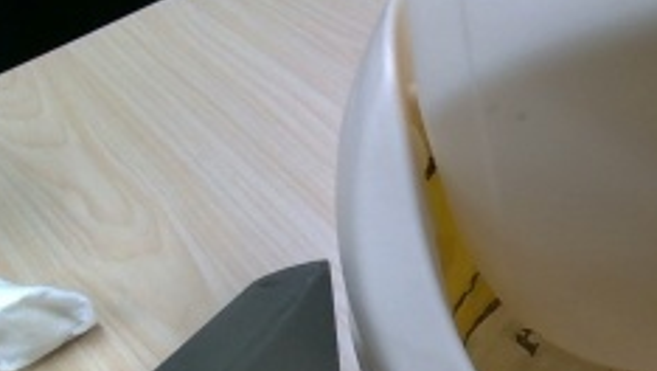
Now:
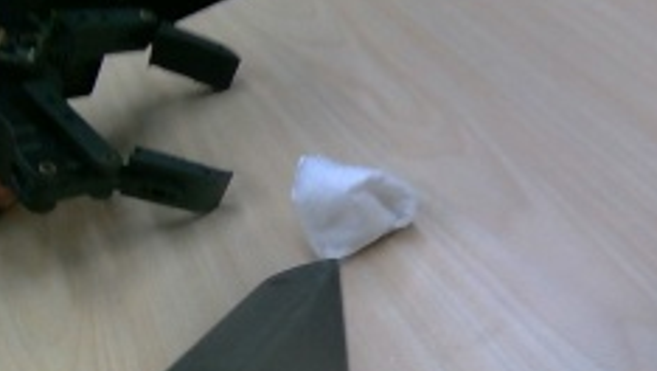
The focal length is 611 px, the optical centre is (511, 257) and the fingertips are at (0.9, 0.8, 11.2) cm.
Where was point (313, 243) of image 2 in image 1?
out of view
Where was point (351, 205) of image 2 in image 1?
[9, 324]
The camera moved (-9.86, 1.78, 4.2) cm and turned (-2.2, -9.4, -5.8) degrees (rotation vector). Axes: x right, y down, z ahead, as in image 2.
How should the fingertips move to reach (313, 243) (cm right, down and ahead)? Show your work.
In image 1: out of view, so can't triangulate
Estimated depth: about 24.1 cm
Right of the camera = (x - centre x) * depth / focal length = (313 - 511) * 24.1 / 611 = -7.8 cm
Down from the camera = (y - centre y) * depth / focal length = (243 - 257) * 24.1 / 611 = -0.6 cm
Offset = (right, down, depth) - fingertips = (-7.8, -0.6, 24.1) - (0.9, 0.8, 11.2) = (-8.7, -1.4, 12.9) cm
Would the fingertips close on that exact spot? no
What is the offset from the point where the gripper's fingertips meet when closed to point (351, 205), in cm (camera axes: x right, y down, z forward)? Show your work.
In image 1: (9, 324)
Lens distortion: small
Corrected for the turn = (9, 324) rotated by (2.2, 9.4, 5.8) degrees = (156, 254)
Parallax in x = 156 - 351 = -195 px
Pixels from centre = 156 - 511 = -355 px
Depth = (focal length * move right - pixels from centre * move ahead) / parallax = (611 * (-9.86) - (-355) * 4.2) / (-195) = (-6024.46 - (-1491)) / (-195) = -4533.46 / (-195) = 23.2 cm
Right of the camera = (x - centre x) * depth / focal length = (351 - 511) * 23.2 / 611 = -6.1 cm
Down from the camera = (y - centre y) * depth / focal length = (205 - 257) * 23.2 / 611 = -2.0 cm
Offset = (right, down, depth) - fingertips = (-6.1, -2.0, 23.2) - (0.9, 0.8, 11.2) = (-7.0, -2.8, 12.0) cm
Would the fingertips close on that exact spot? no
